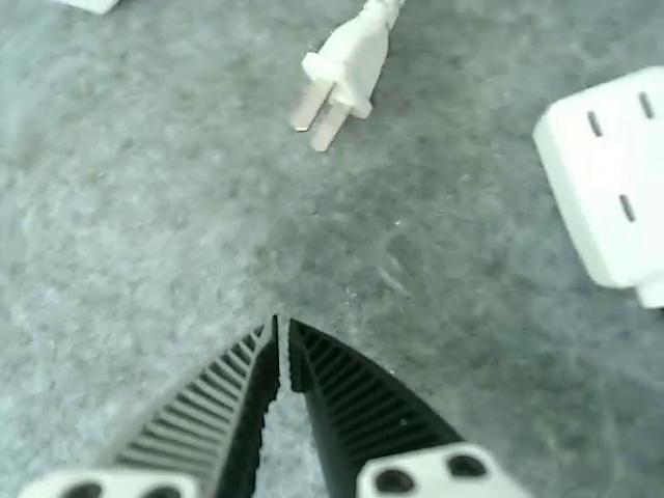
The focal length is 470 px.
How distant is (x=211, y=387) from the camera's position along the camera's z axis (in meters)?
0.094

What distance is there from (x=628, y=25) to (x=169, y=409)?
0.130 meters

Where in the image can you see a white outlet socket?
(613,196)

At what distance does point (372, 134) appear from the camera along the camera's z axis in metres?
0.119

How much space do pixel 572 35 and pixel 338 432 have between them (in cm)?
10.2

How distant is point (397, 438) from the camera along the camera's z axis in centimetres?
8.4

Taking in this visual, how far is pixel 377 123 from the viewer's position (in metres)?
0.119

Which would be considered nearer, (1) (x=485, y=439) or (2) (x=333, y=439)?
(2) (x=333, y=439)

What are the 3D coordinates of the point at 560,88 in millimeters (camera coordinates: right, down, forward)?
(56, -37, 112)

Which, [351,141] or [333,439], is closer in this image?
[333,439]

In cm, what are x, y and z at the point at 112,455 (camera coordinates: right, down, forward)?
(-3.5, 3.5, 7.9)

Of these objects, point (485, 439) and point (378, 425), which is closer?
point (378, 425)

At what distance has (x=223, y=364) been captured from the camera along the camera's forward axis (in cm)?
10.2

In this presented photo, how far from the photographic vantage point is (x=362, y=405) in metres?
0.092

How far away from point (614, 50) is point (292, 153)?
0.261ft

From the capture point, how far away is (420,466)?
0.072m

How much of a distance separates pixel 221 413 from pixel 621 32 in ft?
0.396

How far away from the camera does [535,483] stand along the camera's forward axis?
0.125 metres
